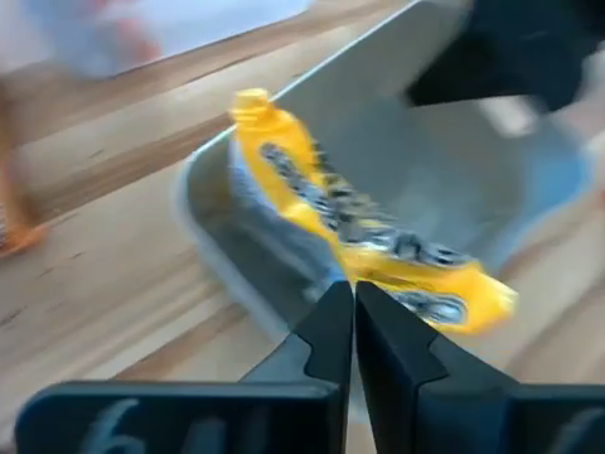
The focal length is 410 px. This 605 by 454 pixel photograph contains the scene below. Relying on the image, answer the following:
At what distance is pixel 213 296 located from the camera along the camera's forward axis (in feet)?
0.759

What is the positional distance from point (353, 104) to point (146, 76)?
0.130 m

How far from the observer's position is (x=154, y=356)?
21.6 cm

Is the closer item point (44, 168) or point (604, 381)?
point (44, 168)

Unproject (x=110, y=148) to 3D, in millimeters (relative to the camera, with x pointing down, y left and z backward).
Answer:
(-45, 110, -237)

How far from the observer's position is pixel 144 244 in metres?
0.229

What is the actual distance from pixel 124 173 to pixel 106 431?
0.728ft

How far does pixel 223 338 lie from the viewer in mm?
227

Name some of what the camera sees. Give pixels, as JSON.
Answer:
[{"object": "yellow Maruchan packet", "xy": [343, 220]}]

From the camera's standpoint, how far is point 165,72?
0.258 m

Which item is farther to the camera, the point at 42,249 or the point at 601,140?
the point at 601,140

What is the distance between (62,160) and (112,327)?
9.6 cm

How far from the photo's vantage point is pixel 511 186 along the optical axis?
0.282 meters

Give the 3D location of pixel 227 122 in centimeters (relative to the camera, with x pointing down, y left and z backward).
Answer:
(-6.6, 4.7, -26.0)

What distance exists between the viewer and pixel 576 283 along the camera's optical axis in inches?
11.79

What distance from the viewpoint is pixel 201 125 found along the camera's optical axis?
255mm

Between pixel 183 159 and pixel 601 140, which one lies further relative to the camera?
pixel 601 140

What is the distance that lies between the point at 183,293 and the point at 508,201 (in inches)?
8.95
